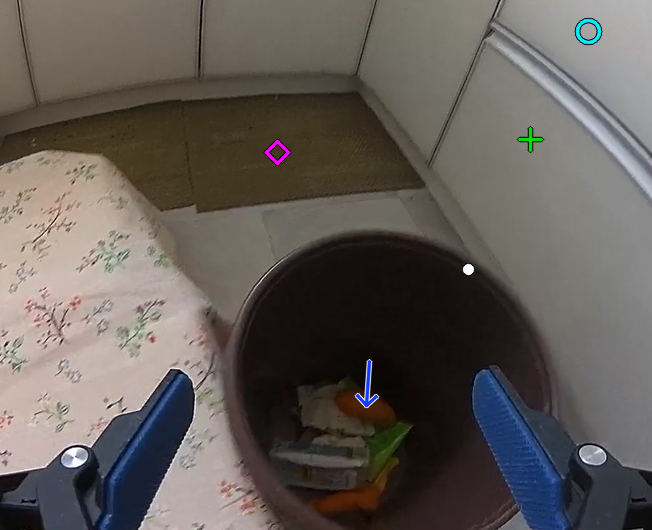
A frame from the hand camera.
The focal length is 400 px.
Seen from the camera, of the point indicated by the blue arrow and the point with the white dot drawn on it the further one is the point indicated by the blue arrow.
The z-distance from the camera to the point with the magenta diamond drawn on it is 84.9 centimeters.
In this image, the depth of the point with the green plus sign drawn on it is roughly 51.8 centimeters.
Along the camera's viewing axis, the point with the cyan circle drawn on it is 36.8 centimeters out.
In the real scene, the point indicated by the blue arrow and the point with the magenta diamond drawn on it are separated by 57.6 centimeters, point to point.
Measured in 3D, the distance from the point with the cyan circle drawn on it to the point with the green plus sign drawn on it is 19.3 centimeters.
